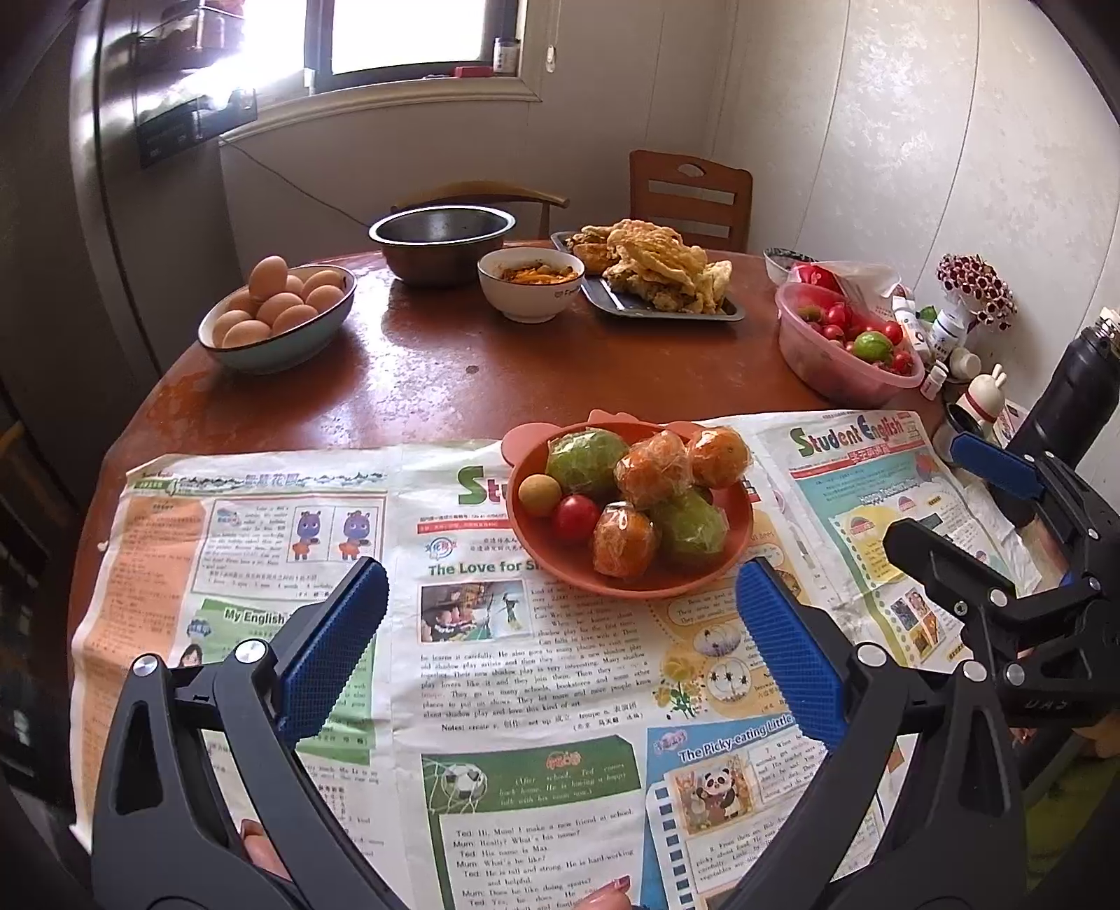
Carrying the egg bowl at (279,344) to the small yellow fruit at (539,493) means a horizontal move to the right in the frame.
For the steel bowl at (440,245) to get to the orange plate at (630,590), it must be dragged across the image to the right.
If the egg bowl at (279,344) were picked up and set down at the cherry tomato at (575,516), it would have traveled across the image to the right.
